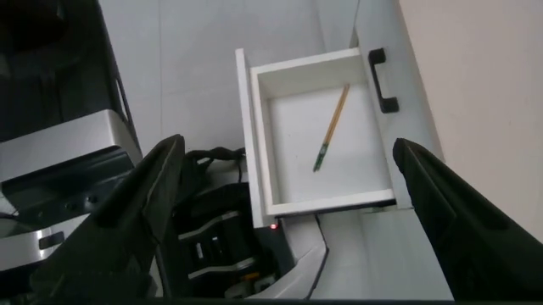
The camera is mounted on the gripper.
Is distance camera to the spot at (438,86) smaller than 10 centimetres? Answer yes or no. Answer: no
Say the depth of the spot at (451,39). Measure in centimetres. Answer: 23.8 centimetres
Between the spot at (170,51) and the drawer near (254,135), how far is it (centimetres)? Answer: 95.4 centimetres
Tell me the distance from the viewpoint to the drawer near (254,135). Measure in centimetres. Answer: 56.2 centimetres
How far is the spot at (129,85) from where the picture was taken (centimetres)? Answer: 131.0 centimetres
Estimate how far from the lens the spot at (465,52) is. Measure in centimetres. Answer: 23.5 centimetres
